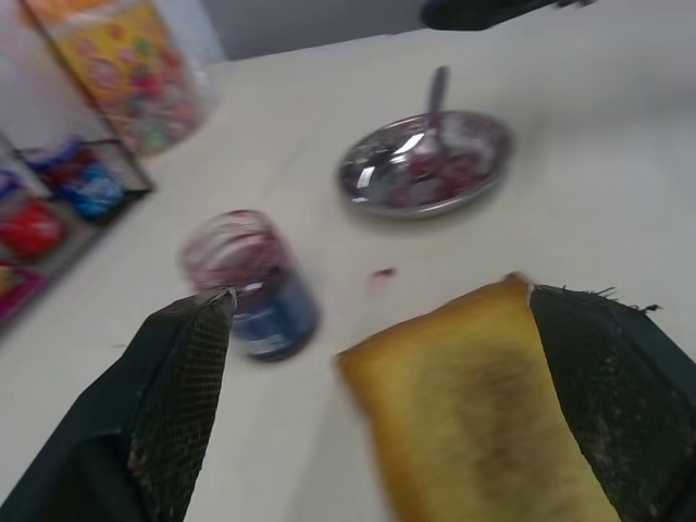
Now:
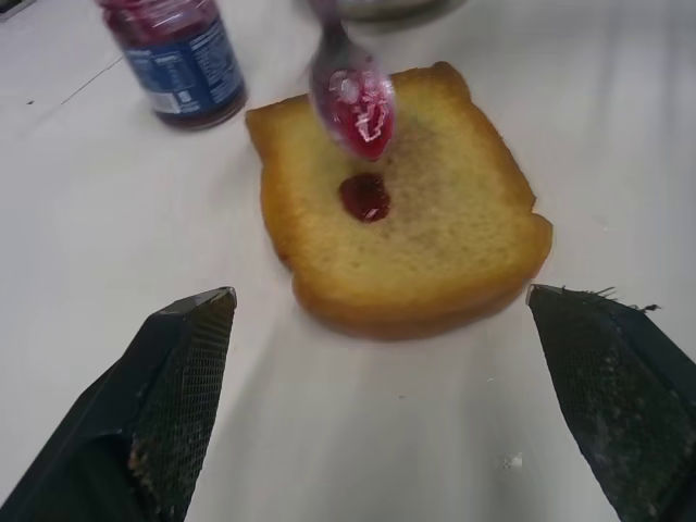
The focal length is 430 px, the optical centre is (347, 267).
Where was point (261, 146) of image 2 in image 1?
[359, 392]
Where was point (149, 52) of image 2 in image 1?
[241, 313]
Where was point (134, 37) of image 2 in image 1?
hidden
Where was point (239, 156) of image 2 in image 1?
[330, 388]
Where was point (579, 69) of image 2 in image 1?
[639, 246]
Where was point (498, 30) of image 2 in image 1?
[544, 212]
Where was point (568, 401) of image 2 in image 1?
on the gripper
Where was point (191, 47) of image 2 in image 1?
[277, 299]
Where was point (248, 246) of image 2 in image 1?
[364, 503]
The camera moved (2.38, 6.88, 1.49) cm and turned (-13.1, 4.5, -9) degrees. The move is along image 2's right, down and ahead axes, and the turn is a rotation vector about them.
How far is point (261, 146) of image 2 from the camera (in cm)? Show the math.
Match in image 1: (359, 392)
Lens distortion: small
Without the rotation = (359, 392) rotated by (13.1, -4.5, 9) degrees = (314, 289)
Disparity in y = 289 - 146 = 143 px
Pixels from centre = 289 - 267 = 22 px
Depth = (focal length * move down - pixels from centre * move ahead) / disparity = (430 * 6.88 - 22 * 1.49) / 143 = (2958.4 - 32.78) / 143 = 2925.62 / 143 = 20.5 cm
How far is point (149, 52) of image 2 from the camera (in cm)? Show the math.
Match in image 1: (241, 313)
Lens distortion: small
Without the rotation = (241, 313) rotated by (13.1, -4.5, 9) degrees = (205, 194)
Disparity in y = 194 - 52 = 142 px
Pixels from centre = 194 - 267 = -73 px
Depth = (focal length * move down - pixels from centre * move ahead) / disparity = (430 * 6.88 - (-73) * 1.49) / 142 = (2958.4 - (-108.77)) / 142 = 3067.17 / 142 = 21.6 cm
